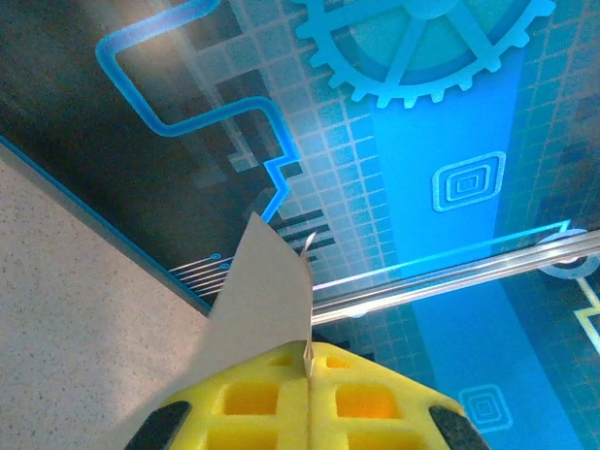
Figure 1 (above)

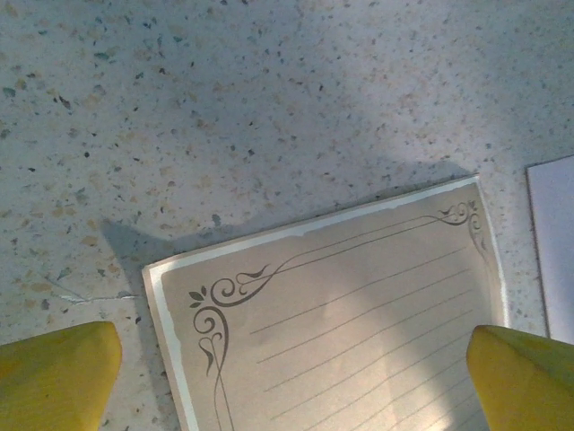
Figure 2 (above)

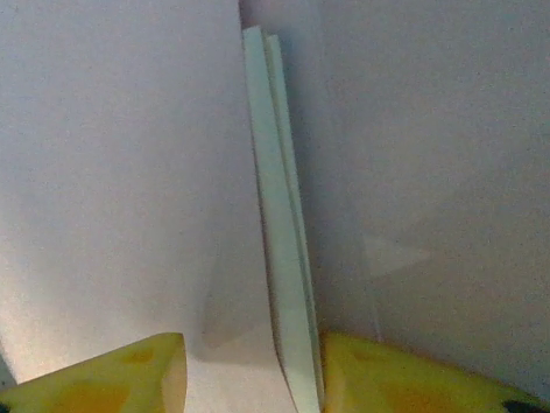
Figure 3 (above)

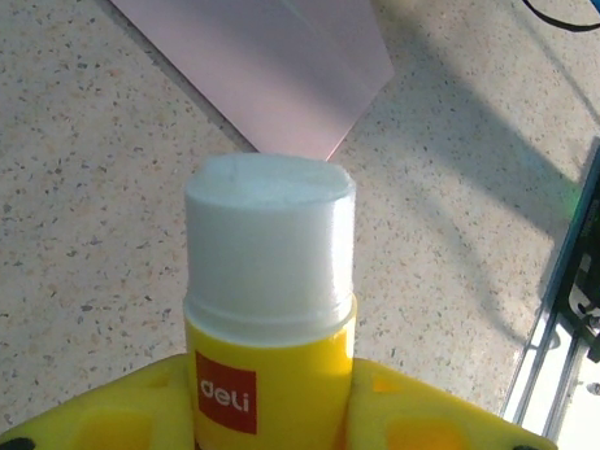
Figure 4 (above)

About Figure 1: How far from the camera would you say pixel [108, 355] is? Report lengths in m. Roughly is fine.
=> 0.48
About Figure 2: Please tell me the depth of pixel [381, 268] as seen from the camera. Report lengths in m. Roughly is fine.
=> 0.17
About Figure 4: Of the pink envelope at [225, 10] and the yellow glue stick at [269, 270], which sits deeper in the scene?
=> pink envelope
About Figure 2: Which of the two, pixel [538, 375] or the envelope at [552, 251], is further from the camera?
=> envelope at [552, 251]
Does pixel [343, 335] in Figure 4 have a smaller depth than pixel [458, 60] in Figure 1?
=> Yes
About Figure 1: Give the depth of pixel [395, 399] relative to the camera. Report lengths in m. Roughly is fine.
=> 0.07
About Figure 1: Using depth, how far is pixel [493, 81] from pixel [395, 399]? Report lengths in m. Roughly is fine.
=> 0.51
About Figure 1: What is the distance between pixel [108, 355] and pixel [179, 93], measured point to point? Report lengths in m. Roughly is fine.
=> 0.34
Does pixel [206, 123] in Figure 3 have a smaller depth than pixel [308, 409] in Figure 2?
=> Yes
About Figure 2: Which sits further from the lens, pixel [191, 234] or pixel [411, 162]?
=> pixel [411, 162]
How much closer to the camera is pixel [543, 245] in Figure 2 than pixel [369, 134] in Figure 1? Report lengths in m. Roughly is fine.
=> 0.28
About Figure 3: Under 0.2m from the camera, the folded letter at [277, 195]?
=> Yes
